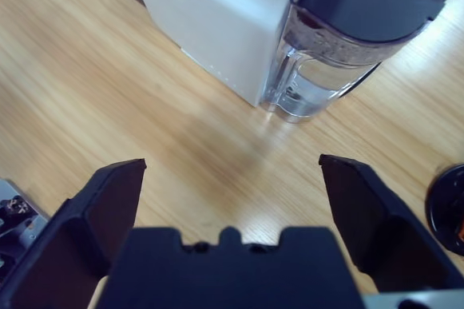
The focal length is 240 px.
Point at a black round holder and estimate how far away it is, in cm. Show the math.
Location: (454, 208)
Endpoints: (451, 166), (451, 251)
Apparent span = 251 - 166 = 85 px
True span ~ 10.0 cm
Depth = focal length * true span / apparent span = 240 * 10.0 / 85 = 28.2 cm
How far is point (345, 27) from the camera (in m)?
0.132
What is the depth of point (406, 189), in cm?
28.7
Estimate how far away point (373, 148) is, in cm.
29.2
